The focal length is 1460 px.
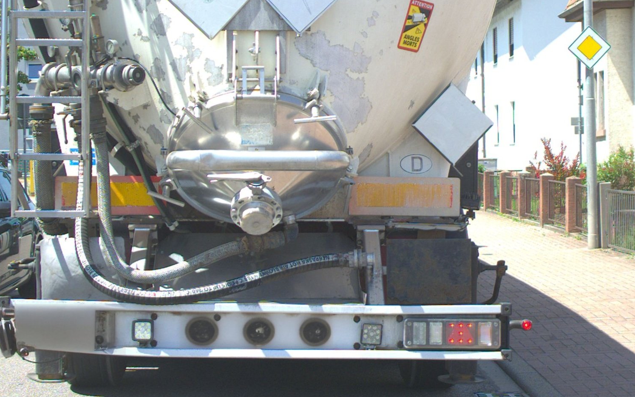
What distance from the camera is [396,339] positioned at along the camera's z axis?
6.57 meters

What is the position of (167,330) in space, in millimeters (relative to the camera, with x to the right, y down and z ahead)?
(-675, 591, 6563)

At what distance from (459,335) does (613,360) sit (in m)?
4.15

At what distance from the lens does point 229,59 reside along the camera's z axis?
6.56 meters

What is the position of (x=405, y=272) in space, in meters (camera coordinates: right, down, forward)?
(0.41, 0.35, 6.84)

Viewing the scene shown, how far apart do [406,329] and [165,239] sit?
1383mm

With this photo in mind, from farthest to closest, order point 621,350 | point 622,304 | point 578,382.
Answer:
point 622,304, point 621,350, point 578,382

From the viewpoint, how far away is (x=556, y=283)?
15003 millimetres

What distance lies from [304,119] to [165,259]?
1.17 meters

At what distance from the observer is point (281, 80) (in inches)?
257

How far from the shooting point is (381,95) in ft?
22.3

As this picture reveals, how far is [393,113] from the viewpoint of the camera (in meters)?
6.91

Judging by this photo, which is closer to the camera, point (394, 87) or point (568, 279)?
point (394, 87)

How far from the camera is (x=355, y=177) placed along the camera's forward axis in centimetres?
647

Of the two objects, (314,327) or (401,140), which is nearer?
(314,327)

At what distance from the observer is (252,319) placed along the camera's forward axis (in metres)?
6.53

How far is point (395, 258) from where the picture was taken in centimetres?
720

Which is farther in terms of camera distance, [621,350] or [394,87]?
[621,350]

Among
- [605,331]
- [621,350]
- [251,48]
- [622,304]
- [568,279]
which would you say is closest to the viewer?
[251,48]

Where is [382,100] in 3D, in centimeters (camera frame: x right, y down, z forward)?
(30, -45, 678)

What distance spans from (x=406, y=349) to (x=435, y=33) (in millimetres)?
1479

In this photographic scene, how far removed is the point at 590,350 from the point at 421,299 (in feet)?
14.2

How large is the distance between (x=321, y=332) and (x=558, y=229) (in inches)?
693
